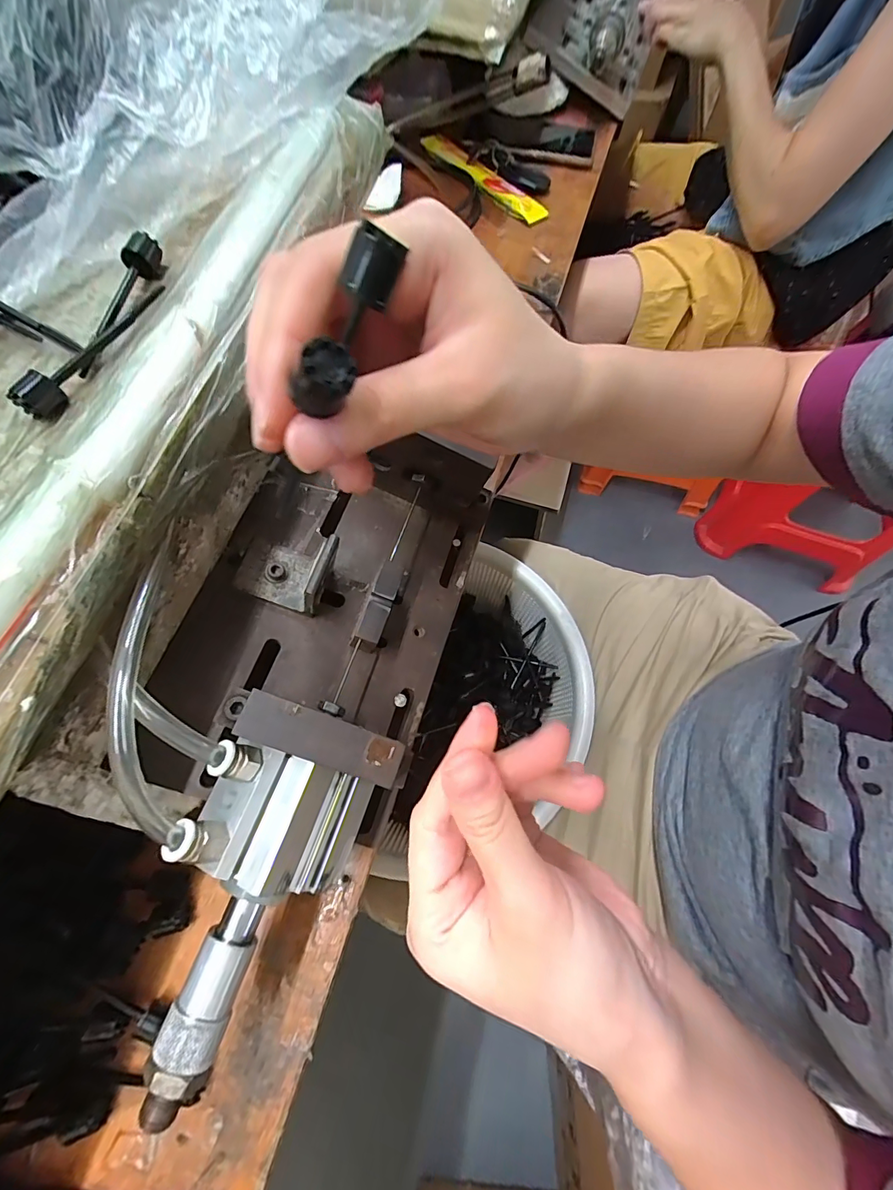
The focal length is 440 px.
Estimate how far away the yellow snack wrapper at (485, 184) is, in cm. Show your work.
Endpoints: (422, 138), (542, 220)
Physical span ~ 17.7 cm
Apparent span = sqrt((542 - 422)**2 + (220 - 138)**2) = 145 px
Depth = focal length * physical span / apparent span = 440 * 17.7 / 145 = 53.7 cm
